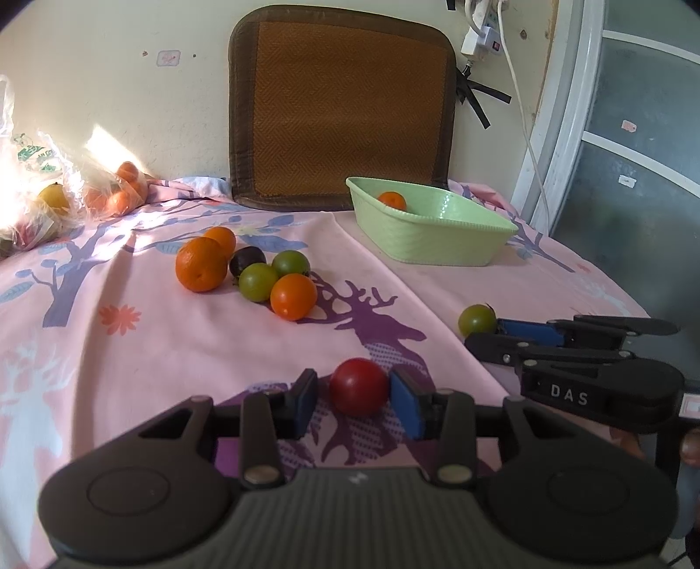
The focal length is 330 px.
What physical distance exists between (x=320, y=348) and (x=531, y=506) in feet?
0.53

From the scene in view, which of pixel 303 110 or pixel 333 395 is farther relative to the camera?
pixel 303 110

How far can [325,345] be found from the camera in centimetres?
19.9

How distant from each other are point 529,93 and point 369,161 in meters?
0.45

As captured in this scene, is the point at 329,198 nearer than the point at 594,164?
Yes

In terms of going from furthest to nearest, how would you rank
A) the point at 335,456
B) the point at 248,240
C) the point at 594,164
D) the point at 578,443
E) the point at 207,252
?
the point at 594,164 > the point at 248,240 > the point at 207,252 > the point at 335,456 > the point at 578,443

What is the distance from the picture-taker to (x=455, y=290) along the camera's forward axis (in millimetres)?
293

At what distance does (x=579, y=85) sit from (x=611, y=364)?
721 mm

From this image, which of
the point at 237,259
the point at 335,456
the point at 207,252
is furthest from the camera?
the point at 237,259

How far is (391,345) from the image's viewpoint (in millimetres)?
210

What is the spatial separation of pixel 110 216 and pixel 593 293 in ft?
2.12

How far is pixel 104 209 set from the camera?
297 mm

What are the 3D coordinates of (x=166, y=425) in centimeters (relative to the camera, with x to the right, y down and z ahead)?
(-5.3, 3.5, 7.5)

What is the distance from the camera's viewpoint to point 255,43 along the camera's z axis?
33.6 centimetres

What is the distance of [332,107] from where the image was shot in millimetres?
438

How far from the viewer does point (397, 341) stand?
21.6 centimetres

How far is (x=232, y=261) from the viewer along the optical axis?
23.2cm

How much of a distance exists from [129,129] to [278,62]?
24.0 centimetres

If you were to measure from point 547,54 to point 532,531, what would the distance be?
885 millimetres

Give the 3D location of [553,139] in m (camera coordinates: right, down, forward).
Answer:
(0.461, -0.382, 0.599)

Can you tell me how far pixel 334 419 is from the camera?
0.15m

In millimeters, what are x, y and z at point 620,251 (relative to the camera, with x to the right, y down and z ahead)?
(541, -102, 506)
